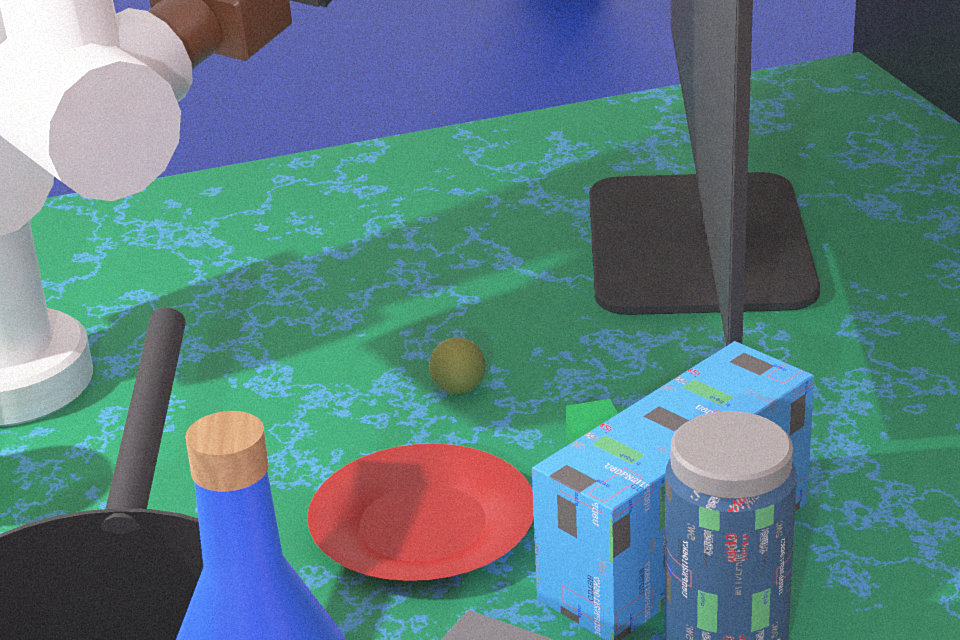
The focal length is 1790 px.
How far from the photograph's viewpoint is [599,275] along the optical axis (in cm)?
137.7

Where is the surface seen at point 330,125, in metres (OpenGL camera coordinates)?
(-0.271, 0.352, -3.245)

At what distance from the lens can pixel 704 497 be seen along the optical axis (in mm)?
941

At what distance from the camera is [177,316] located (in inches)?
42.89

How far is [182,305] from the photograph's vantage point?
1.389 m

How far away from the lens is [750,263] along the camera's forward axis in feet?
4.535

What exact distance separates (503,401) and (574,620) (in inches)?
9.51

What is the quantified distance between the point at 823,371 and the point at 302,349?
378 millimetres

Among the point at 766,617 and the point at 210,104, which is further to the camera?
the point at 210,104

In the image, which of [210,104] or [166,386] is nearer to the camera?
[166,386]

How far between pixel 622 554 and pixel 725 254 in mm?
239

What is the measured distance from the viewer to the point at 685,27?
1447mm

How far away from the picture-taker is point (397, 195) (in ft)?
5.038

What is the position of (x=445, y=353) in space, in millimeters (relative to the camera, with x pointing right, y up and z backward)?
(-24, -23, -1239)

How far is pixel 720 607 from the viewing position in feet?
3.176

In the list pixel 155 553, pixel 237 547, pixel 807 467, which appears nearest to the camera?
pixel 237 547

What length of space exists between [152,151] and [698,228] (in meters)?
0.503
